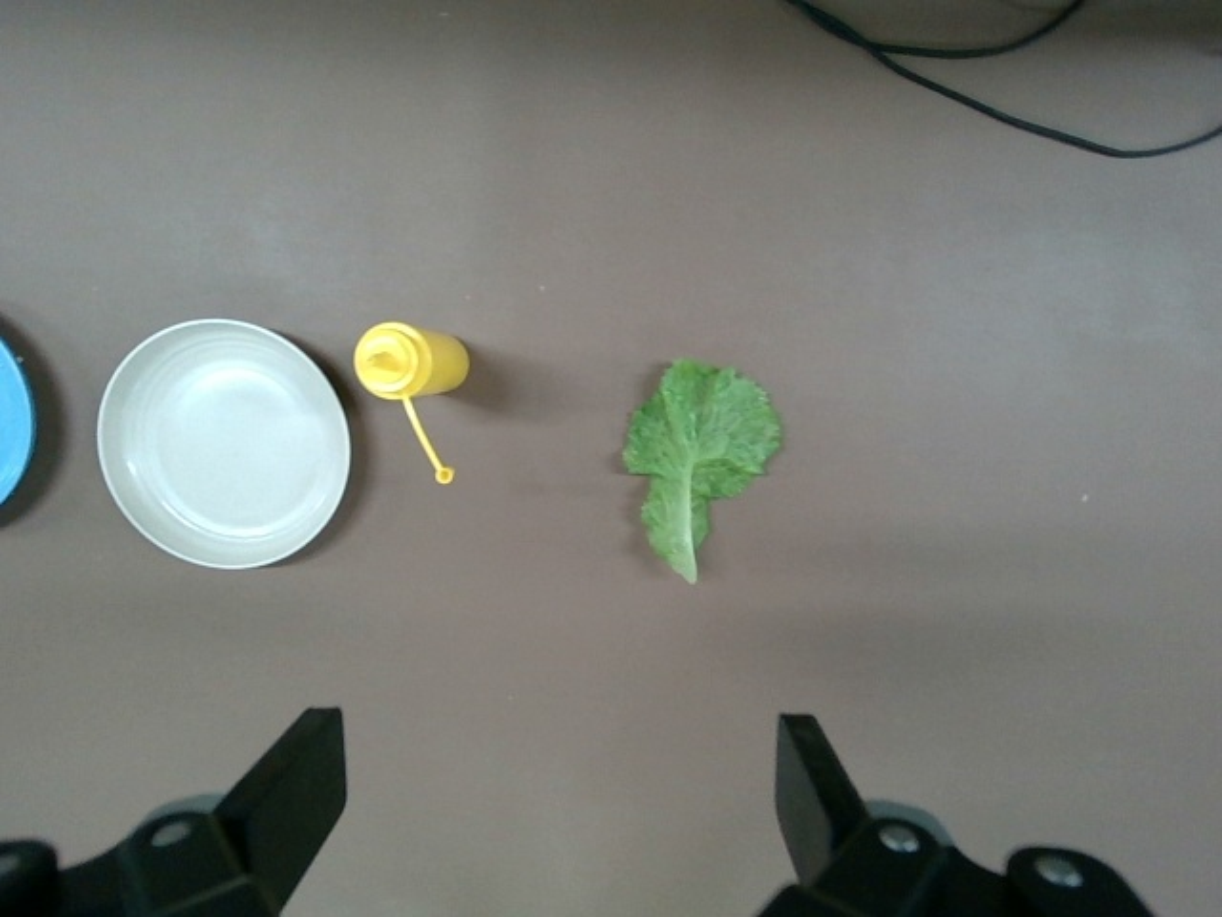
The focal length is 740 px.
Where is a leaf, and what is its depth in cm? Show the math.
Pixel: (707, 430)
Edge pixels: (646, 525), (741, 375)
Apparent span = √((741 - 646)² + (525 - 375)²) = 178 px
True span ≈ 14.1 cm
Distance from the camera = focal length × true span / apparent span = 740 × 14.1 / 178 = 58.6 cm
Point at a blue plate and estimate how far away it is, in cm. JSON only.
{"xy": [14, 390], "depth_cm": 57.6}
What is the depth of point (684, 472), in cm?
58.3
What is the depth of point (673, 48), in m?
0.564
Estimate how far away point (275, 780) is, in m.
0.121
